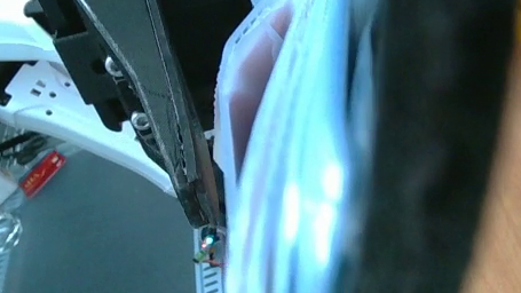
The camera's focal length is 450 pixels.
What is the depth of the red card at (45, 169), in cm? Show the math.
Actual span ≈ 9.0 cm
Edge pixels: (24, 192), (60, 153)
Span in the image = √((60 − 24)² + (192 − 153)²) = 53 px
Depth = focal length × actual span / span in the image = 450 × 9.0 / 53 = 76.4 cm
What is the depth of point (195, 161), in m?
0.10
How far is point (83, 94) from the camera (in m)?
0.16
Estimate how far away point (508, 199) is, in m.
0.51
